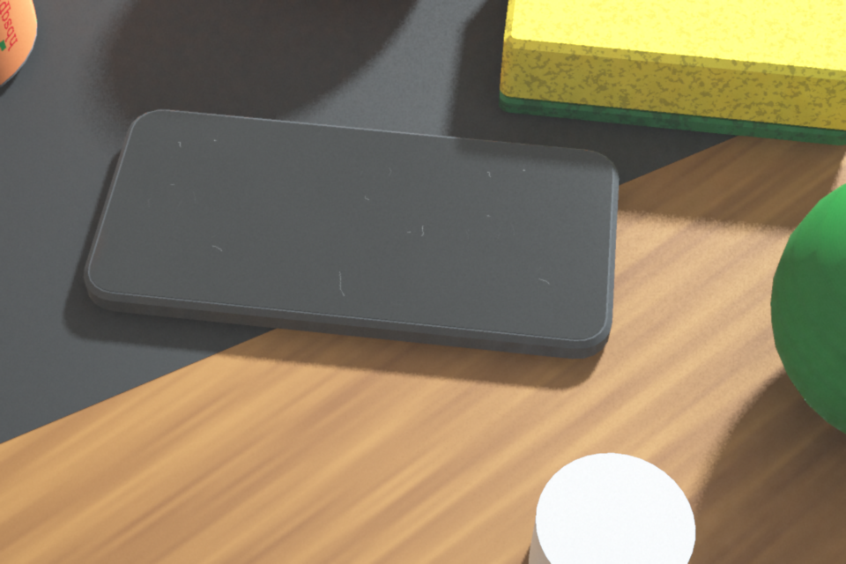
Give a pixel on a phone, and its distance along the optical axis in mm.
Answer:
(359,233), 395 mm

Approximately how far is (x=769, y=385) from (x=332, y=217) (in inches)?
5.03

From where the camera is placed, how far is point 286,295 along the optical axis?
1.257 feet

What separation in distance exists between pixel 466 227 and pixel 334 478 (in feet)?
0.269

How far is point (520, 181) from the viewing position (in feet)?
1.336

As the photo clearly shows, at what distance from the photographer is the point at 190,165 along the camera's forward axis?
1.342ft

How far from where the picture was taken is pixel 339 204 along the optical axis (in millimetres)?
401

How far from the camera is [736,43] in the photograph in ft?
1.344

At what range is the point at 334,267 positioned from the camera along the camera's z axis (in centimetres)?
38.9

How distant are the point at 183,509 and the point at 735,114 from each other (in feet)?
0.647

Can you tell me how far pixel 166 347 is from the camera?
38.3 centimetres

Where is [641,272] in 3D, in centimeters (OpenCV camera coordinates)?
(6.1, -0.3, 40.0)

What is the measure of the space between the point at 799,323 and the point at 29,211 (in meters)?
0.217

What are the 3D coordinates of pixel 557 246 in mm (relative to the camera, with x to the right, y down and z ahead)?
(37, -10, 394)

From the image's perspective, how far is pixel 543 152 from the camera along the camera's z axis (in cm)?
41.4

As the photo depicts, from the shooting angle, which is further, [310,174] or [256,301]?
[310,174]

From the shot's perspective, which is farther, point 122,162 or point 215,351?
point 122,162
